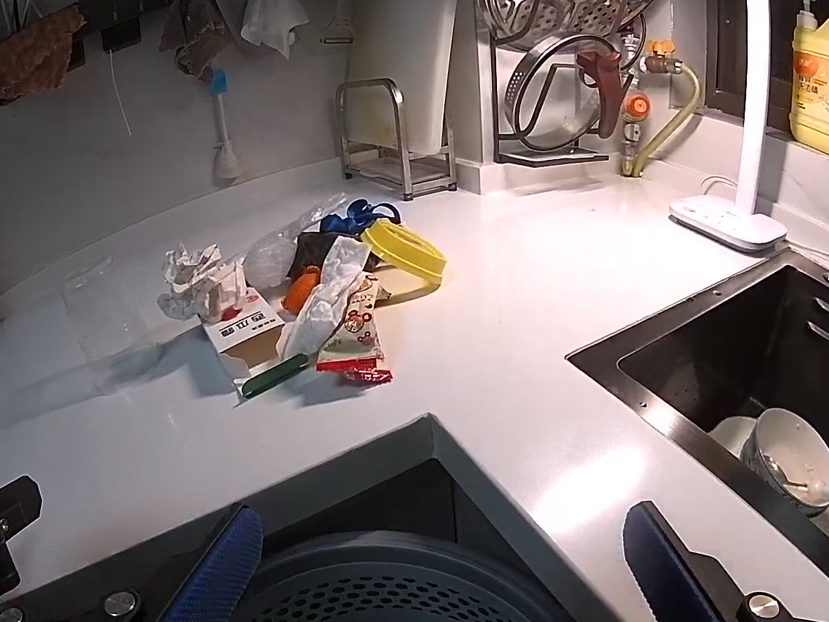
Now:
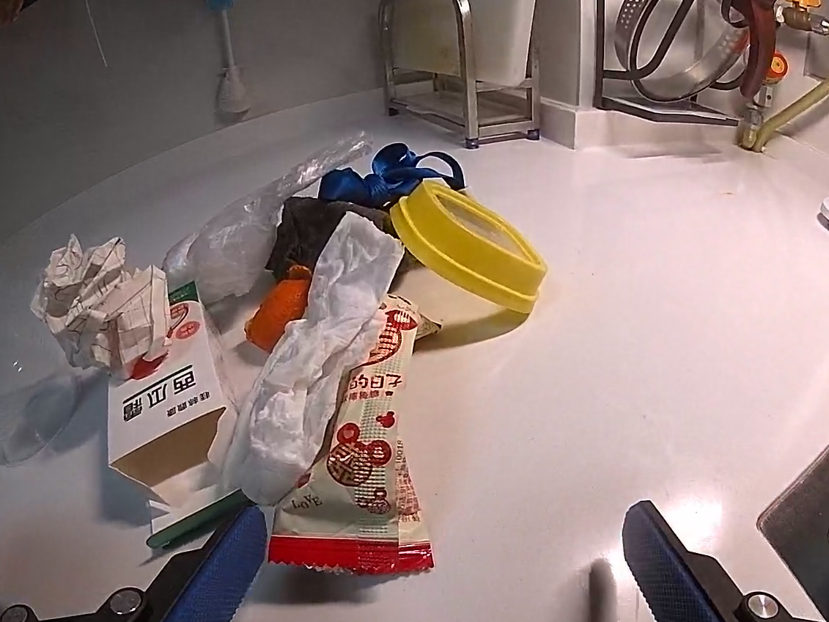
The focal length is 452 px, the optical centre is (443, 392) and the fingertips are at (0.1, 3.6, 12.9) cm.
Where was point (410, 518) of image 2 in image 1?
[380, 359]
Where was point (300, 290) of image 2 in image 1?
[314, 276]
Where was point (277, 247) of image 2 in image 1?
[295, 260]
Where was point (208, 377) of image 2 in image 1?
[271, 314]
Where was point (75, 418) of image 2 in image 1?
[164, 361]
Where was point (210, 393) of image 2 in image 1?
[275, 319]
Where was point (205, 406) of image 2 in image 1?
[273, 324]
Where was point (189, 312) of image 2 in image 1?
[248, 292]
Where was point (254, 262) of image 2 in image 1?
[285, 266]
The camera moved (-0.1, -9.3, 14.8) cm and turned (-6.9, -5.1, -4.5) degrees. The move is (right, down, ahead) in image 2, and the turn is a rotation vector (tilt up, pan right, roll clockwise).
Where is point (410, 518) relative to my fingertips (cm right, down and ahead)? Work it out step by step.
Match in image 1: (380, 359)
Lens distortion: small
With the camera's turn undone = (380, 359) rotated by (6.9, 5.1, 4.5) degrees = (425, 301)
Parallax in y = 301 - 518 = -217 px
Pixels from centre = 301 - 392 = -91 px
Depth = (focal length * move down - pixels from centre * move ahead) / parallax = (452 * (-9.3) - (-91) * 14.8) / (-217) = (-4203.6 - (-1346.8)) / (-217) = -2856.8 / (-217) = 13.2 cm
Right of the camera = (x - centre x) * depth / focal length = (410 - 443) * 13.2 / 452 = -1.0 cm
Down from the camera = (y - centre y) * depth / focal length = (518 - 392) * 13.2 / 452 = 3.7 cm
Offset = (right, down, depth) - fingertips = (-1.0, 3.7, 13.2) - (0.1, 3.6, 12.9) = (-1.1, 0.1, 0.3) cm
Would the fingertips close on that exact spot? yes
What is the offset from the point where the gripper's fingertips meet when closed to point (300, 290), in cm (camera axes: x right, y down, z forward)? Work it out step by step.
Match in image 1: (314, 276)
Lens distortion: too large to triangulate
Depth: about 18.1 cm
Right of the camera: about -6.1 cm
Down from the camera: about -4.3 cm
Offset = (right, down, depth) - fingertips = (-6.1, -4.3, 18.1) - (0.1, 3.6, 12.9) = (-6.2, -7.9, 5.2) cm
Would the fingertips close on that exact spot? no
